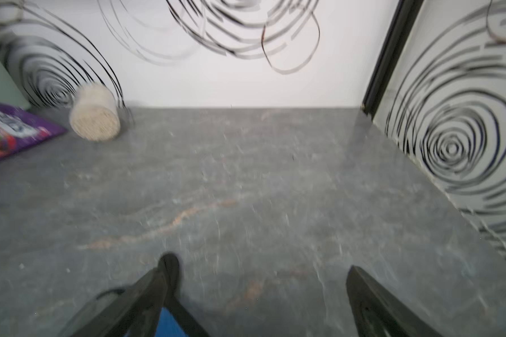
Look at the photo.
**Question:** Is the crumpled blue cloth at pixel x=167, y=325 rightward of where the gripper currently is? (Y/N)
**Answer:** N

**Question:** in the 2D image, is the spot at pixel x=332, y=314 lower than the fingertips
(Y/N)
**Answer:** Y

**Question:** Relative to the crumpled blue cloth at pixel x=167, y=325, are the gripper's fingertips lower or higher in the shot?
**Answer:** higher

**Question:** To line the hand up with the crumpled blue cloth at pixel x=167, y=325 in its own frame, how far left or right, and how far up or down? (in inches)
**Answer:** 2.7 to the left, then 3.0 down

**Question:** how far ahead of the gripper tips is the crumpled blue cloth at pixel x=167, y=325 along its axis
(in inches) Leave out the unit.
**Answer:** 0.6

